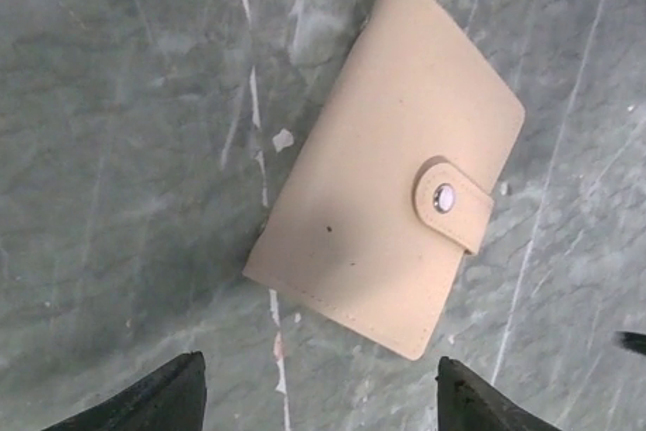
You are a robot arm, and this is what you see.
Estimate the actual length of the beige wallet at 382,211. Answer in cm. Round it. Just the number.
10

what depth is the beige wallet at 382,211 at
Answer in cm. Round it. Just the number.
20

